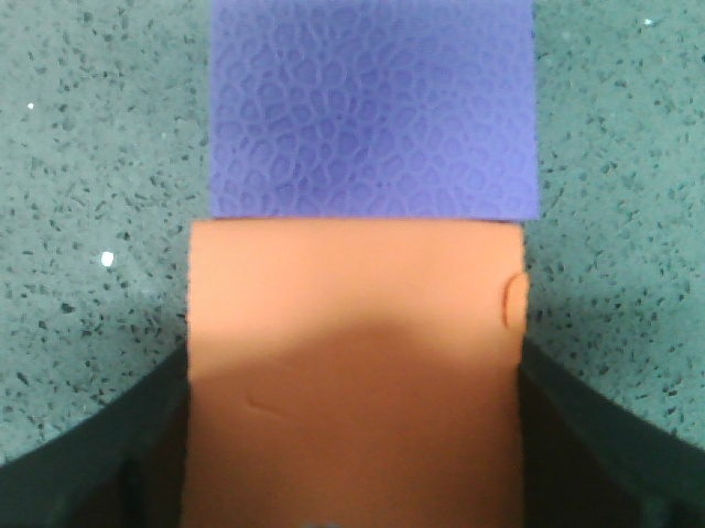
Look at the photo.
please estimate depth for the spot at (89, 462)
68 mm
Estimate the true distance between the spot at (89, 462) and the spot at (431, 131).
74 mm
Please give distance of the spot at (480, 210) from the spot at (246, 98).
47 mm
